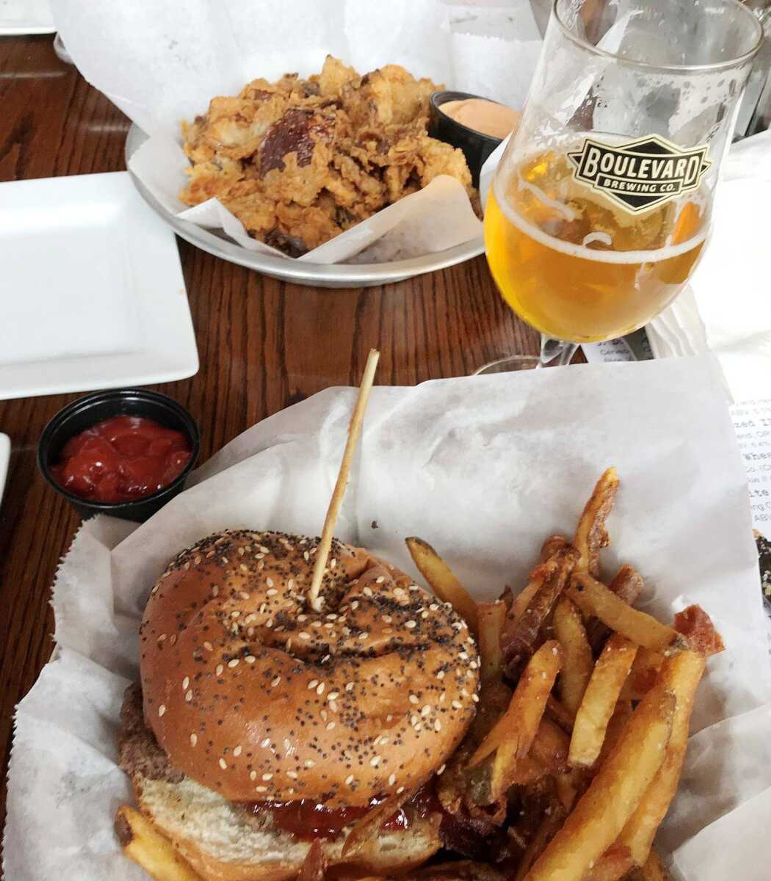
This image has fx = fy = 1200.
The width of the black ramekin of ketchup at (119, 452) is 6.3 cm.
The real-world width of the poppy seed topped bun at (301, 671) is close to 11.5 cm.
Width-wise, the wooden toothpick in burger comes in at 0.3 cm.
